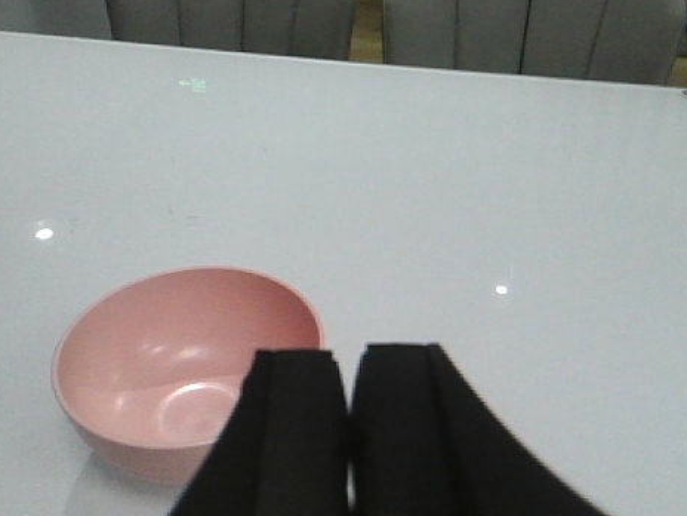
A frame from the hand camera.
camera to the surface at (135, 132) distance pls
71.2 centimeters
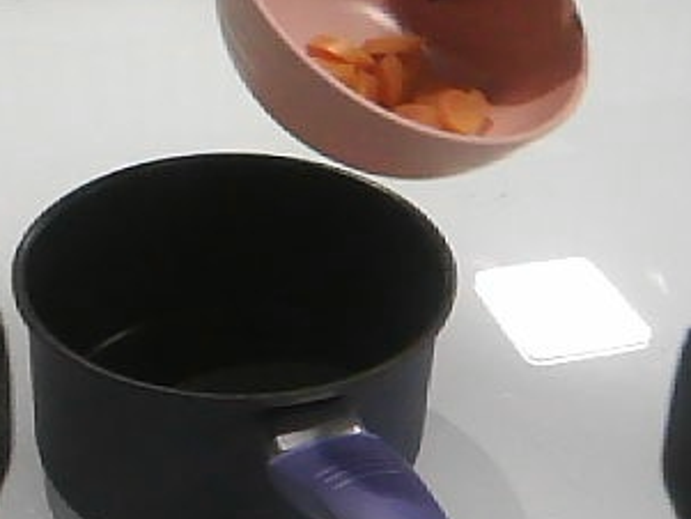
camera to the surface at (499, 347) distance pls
54.1 centimeters
